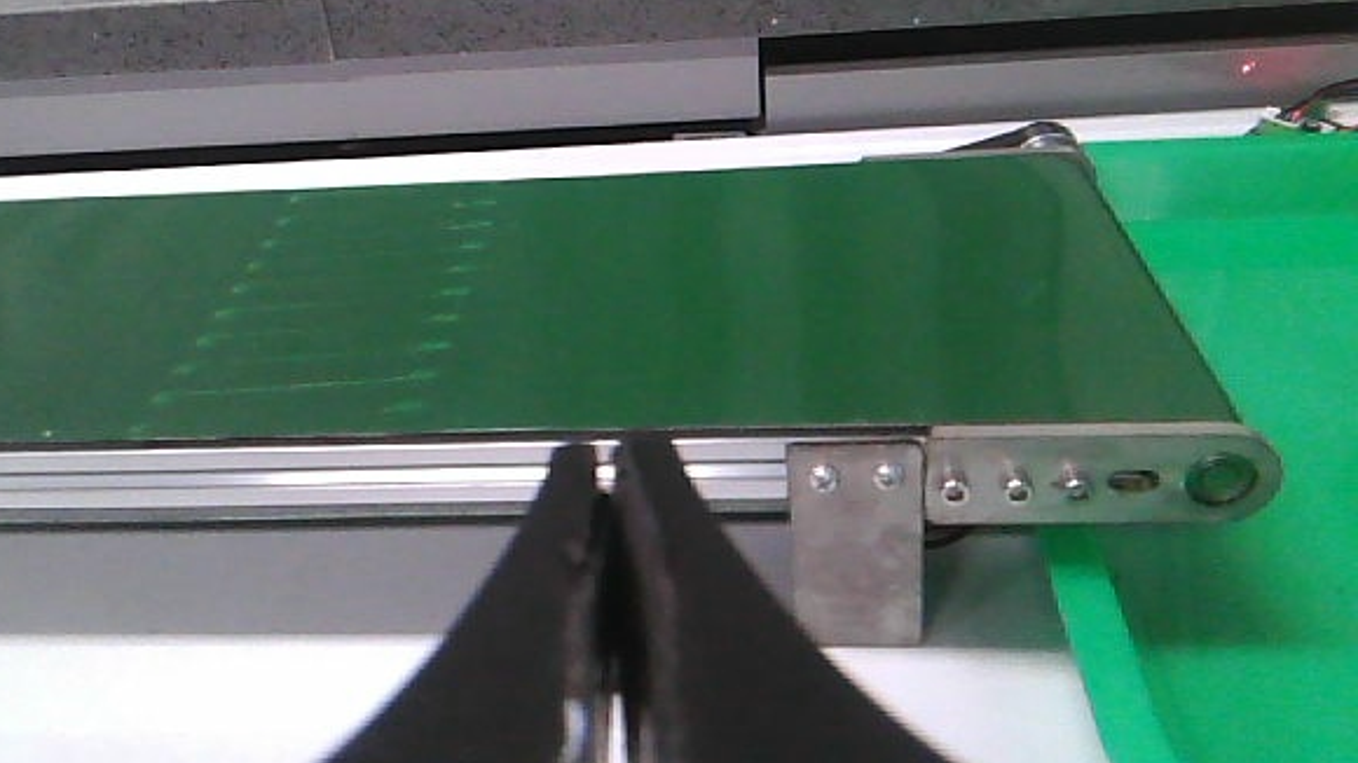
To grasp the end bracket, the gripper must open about 3.3 centimeters.
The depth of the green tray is 30.0 centimeters.
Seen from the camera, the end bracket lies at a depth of 30.1 centimeters.
